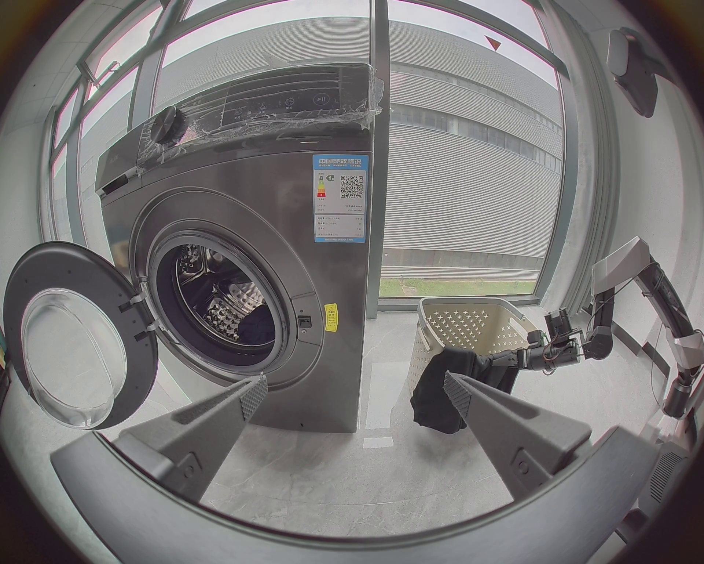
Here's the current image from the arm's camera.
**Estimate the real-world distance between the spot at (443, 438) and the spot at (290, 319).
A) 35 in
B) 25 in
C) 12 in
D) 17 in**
B

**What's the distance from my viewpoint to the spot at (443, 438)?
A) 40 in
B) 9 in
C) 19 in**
C

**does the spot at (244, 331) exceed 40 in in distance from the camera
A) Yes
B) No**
B

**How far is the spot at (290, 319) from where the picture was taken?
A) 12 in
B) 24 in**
A

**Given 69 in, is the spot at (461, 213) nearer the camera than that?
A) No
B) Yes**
B

